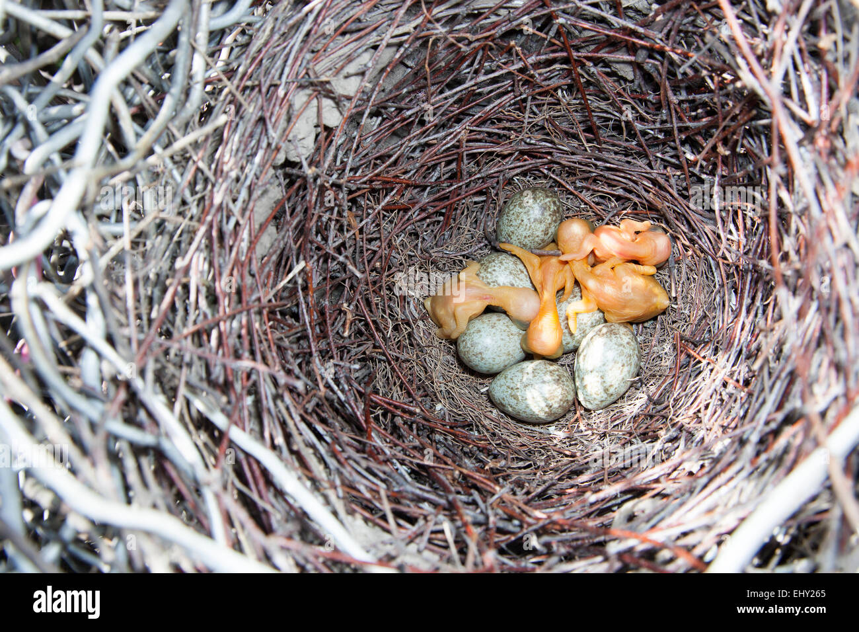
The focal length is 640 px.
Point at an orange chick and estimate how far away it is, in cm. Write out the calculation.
Pixel: (546, 289)
Endpoints: (549, 244), (549, 357)
Size in the image = 357 - 244 = 113 px
True size ~ 4.3 cm
Distance from the camera = focal length * true size / size in the image = 640 * 4.3 / 113 = 24.4 cm
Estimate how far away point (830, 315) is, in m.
0.162
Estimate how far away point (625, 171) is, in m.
0.247
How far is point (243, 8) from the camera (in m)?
0.188
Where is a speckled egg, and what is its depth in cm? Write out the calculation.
Pixel: (533, 391)
Endpoints: (489, 391), (575, 391)
Size in the image = 575 - 489 = 86 px
True size ~ 3.2 cm
Distance from the camera = focal length * true size / size in the image = 640 * 3.2 / 86 = 23.8 cm
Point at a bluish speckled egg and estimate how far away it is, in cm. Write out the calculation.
Pixel: (606, 365)
Endpoints: (590, 409), (621, 322)
Size in the image = sqrt((621 - 590)**2 + (409 - 322)**2) = 92 px
True size ~ 3.4 cm
Distance from the camera = focal length * true size / size in the image = 640 * 3.4 / 92 = 23.7 cm
